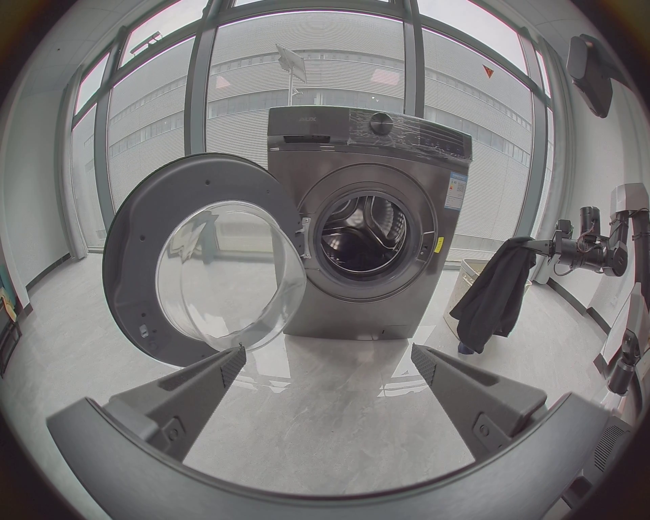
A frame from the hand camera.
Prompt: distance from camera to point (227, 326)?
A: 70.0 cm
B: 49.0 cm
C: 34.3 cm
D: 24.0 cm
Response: C: 34.3 cm

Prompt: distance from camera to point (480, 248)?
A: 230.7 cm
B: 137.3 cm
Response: B: 137.3 cm

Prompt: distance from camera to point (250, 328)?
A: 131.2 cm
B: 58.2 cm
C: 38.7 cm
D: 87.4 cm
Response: C: 38.7 cm

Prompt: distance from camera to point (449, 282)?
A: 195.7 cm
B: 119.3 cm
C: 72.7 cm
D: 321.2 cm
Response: B: 119.3 cm

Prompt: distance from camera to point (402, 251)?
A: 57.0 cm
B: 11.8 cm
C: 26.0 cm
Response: A: 57.0 cm

